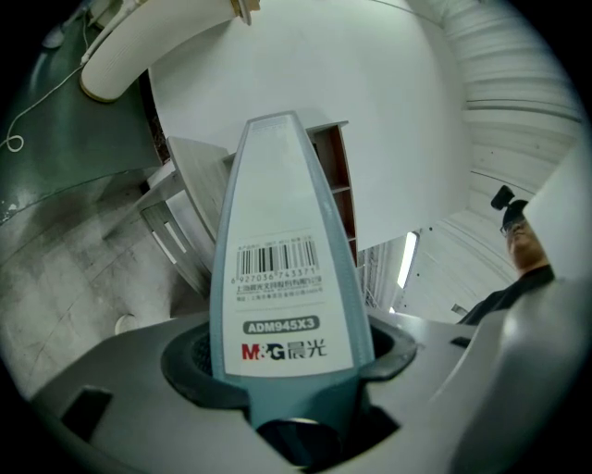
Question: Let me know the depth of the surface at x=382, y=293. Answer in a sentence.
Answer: The distance between the lens and the surface at x=382, y=293 is 356.9 centimeters.

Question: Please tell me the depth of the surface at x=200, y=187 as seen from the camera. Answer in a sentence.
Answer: The camera depth at the surface at x=200, y=187 is 37.3 centimeters.

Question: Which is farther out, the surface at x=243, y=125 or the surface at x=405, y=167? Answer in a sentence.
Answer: When the surface at x=243, y=125 and the surface at x=405, y=167 are compared by camera distance, the farther is the surface at x=405, y=167.

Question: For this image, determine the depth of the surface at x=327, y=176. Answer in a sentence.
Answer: The camera is separated from the surface at x=327, y=176 by 75.5 centimeters.

